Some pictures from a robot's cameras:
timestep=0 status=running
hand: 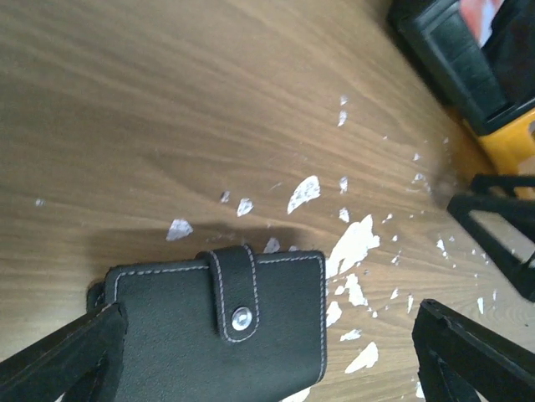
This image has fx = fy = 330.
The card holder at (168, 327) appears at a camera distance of 12.4cm.
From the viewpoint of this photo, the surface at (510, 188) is 27.8cm away.
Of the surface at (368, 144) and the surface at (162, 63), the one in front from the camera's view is the surface at (162, 63).
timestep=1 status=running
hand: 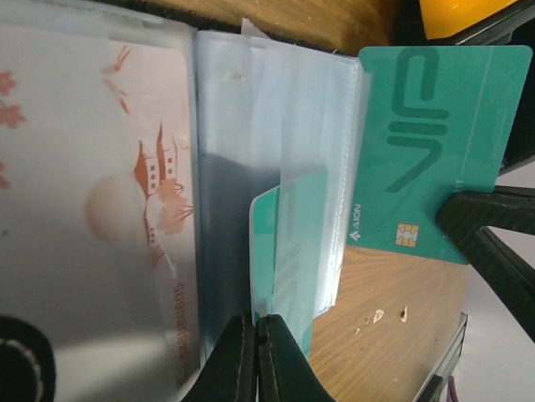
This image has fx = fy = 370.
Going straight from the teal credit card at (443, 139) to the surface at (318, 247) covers 6.2cm.
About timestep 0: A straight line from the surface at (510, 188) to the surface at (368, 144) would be 16.0cm long.
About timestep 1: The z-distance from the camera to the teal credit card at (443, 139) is 13.8cm.
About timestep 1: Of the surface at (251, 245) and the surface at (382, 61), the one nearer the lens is the surface at (251, 245).
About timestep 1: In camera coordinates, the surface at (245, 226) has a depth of 9.3cm.
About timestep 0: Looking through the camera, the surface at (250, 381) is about 14.4cm away.
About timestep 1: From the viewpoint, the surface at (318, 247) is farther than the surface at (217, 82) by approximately 4.9cm.
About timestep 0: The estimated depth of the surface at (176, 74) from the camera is 13.6cm.
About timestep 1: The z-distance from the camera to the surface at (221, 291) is 9.2cm.
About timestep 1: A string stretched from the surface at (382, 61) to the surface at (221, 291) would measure 10.0cm.
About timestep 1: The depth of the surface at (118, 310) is 7.0cm.
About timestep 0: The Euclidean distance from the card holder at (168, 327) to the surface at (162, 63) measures 10.4cm.
